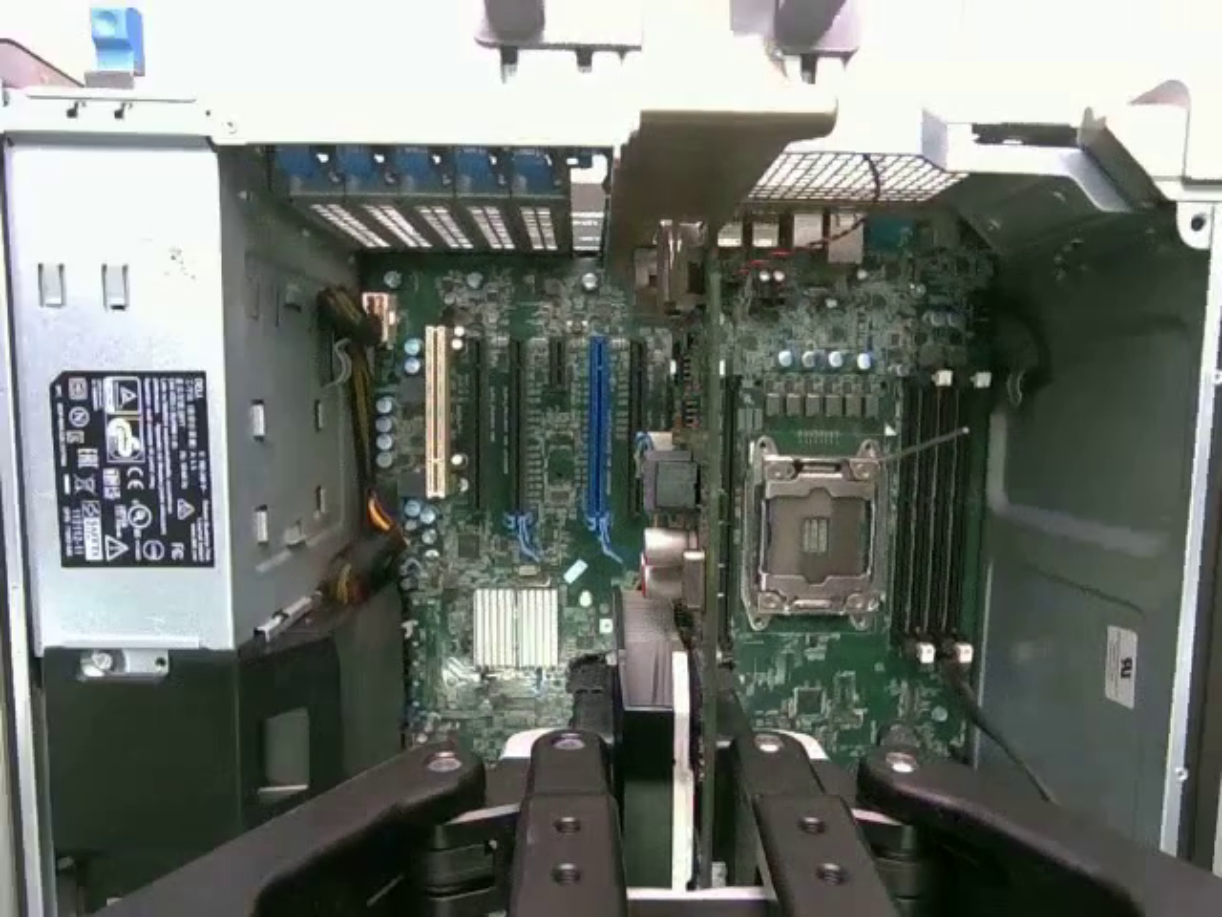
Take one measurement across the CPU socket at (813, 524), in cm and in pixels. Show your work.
Physical size ≈ 8.3 cm
Opposite edges: (812, 613), (815, 456)
Apparent size = √((815 - 812)² + (613 - 456)²) = 157 px
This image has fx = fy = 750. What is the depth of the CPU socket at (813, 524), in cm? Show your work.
Depth = focal length × physical size / apparent size = 750 × 8.3 / 157 = 39.6 cm
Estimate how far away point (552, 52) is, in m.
0.394
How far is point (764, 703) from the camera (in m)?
0.406
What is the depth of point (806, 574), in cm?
39.9
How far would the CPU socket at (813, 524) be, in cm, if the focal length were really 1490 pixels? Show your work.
Depth = focal length × physical size / apparent size = 1490 × 8.3 / 157 = 78.8 cm
